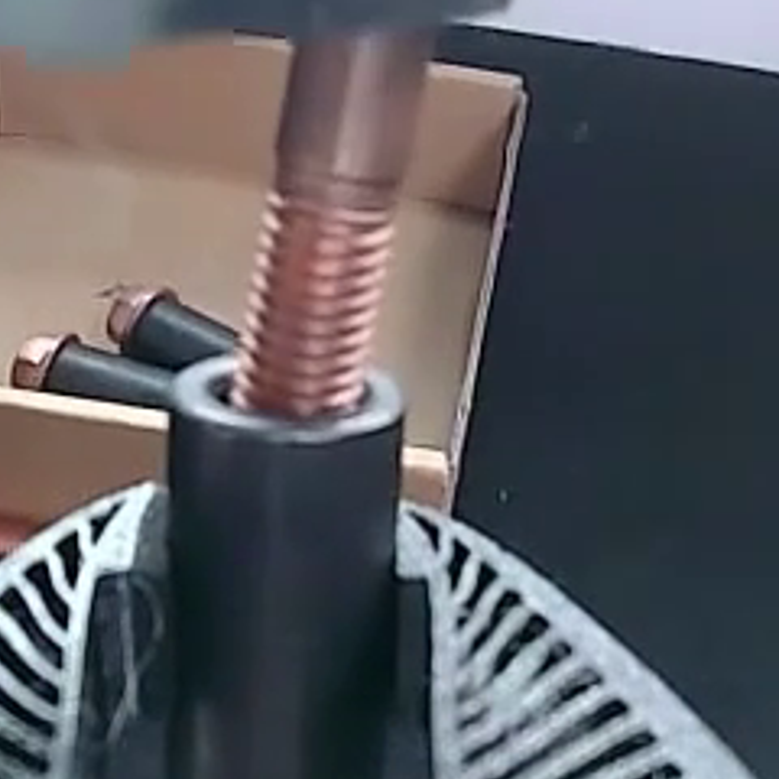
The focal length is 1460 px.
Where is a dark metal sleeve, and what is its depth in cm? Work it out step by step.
Location: (284, 507)
Opposite edges: (170, 596), (394, 603)
Apparent span = √((394 − 170)² + (603 − 596)²) = 224 px
Real span ≈ 1.8 cm
Distance from the camera = focal length × real span ÷ apparent span = 1460 × 1.8 ÷ 224 = 11.7 cm
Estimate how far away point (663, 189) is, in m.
0.452
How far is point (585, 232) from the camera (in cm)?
43.0
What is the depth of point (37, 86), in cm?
42.2
